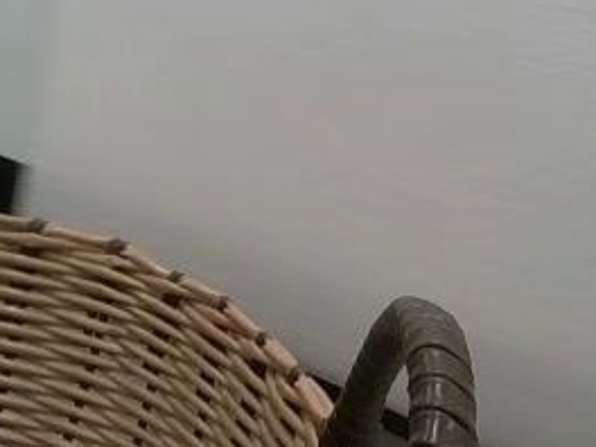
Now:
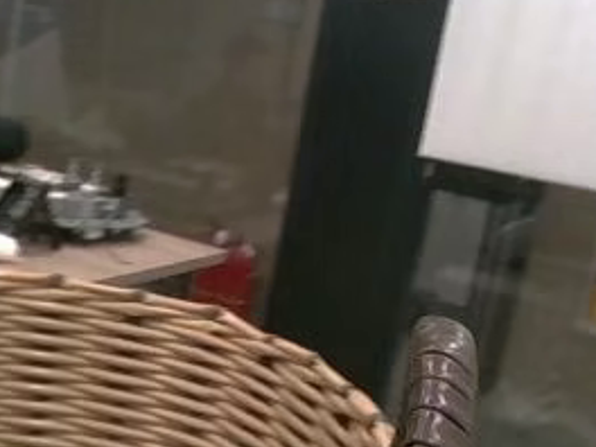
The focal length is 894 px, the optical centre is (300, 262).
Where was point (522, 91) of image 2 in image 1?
hidden
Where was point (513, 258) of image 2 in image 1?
hidden
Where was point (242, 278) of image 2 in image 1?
hidden
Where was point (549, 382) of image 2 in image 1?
hidden
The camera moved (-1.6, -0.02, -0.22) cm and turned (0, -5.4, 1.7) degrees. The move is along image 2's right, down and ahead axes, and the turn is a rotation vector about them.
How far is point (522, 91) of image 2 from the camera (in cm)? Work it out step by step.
In image 1: hidden, so can't triangulate
Depth ≈ 168.3 cm
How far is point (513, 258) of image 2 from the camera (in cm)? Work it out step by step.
In image 1: hidden, so can't triangulate
Depth ≈ 177.8 cm
